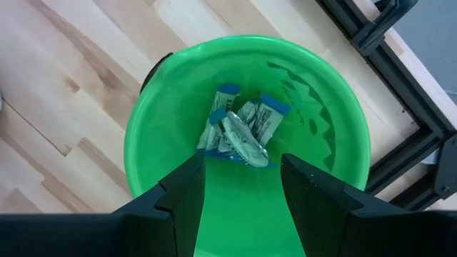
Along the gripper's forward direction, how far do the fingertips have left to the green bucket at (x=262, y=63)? 8.3 cm from the fingertips.
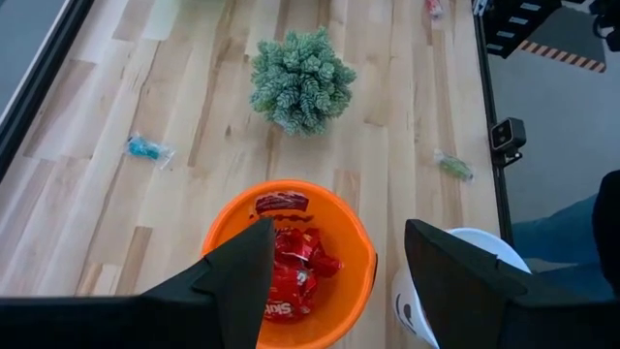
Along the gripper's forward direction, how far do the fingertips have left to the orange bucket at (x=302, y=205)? 23.4 cm from the fingertips.
